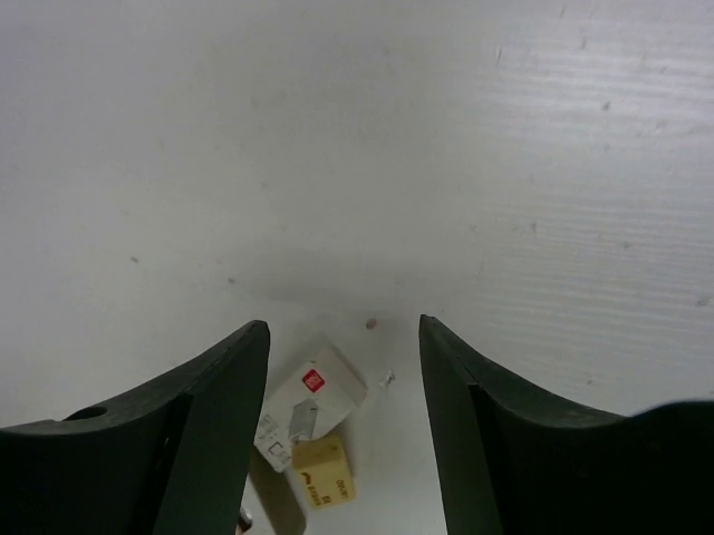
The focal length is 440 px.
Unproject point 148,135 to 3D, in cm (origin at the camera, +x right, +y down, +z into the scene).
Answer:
(-10.1, -6.5, 20.9)

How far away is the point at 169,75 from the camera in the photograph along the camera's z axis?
0.202 m

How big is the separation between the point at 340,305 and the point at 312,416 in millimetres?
50

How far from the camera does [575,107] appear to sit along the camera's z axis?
0.165 metres

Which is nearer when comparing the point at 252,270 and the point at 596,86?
the point at 596,86

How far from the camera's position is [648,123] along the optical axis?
16.1 cm

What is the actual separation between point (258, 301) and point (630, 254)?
0.159 m

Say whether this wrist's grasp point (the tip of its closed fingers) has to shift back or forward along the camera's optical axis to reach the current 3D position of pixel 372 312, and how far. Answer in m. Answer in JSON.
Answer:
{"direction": "forward", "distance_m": 0.048}

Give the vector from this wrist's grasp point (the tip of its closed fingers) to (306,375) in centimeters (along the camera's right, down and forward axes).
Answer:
(-1.8, 2.7, 4.5)

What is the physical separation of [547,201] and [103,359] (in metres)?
0.235

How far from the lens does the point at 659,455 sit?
0.035 m

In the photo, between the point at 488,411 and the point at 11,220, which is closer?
the point at 488,411

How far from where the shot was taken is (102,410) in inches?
2.96

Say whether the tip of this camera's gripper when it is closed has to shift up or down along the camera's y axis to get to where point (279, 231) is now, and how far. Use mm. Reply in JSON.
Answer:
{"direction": "up", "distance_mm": 37}

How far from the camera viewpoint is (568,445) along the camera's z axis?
0.044 meters

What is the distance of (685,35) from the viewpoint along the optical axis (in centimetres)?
15.4

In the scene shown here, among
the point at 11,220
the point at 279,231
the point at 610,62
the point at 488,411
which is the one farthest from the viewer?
the point at 11,220

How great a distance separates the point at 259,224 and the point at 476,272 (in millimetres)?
99

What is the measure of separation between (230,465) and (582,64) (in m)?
0.178

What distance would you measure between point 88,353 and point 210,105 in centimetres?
15.0

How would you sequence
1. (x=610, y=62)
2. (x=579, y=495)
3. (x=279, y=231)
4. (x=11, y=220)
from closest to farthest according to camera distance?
1. (x=579, y=495)
2. (x=610, y=62)
3. (x=279, y=231)
4. (x=11, y=220)

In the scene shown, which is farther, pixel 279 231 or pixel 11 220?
pixel 11 220

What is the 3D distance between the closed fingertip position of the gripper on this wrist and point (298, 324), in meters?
0.062

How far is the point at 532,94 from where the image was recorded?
0.552 ft

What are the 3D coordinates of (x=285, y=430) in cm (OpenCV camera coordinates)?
(-3.4, 7.3, 20.0)

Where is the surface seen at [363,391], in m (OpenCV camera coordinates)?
(0.002, 0.055, 0.201)

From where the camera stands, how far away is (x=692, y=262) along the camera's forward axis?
16.4cm
